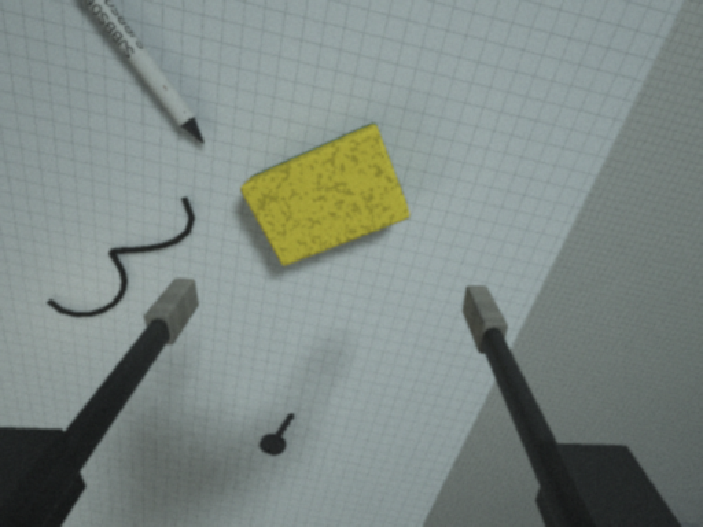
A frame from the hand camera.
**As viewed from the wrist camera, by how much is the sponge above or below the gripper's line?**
up by 12mm

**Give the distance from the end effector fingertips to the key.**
263mm

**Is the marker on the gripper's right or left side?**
left

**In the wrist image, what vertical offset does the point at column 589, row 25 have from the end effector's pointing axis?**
up by 101mm

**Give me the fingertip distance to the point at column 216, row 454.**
306mm

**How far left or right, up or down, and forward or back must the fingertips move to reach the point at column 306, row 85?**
left by 20mm, up by 71mm, forward by 123mm

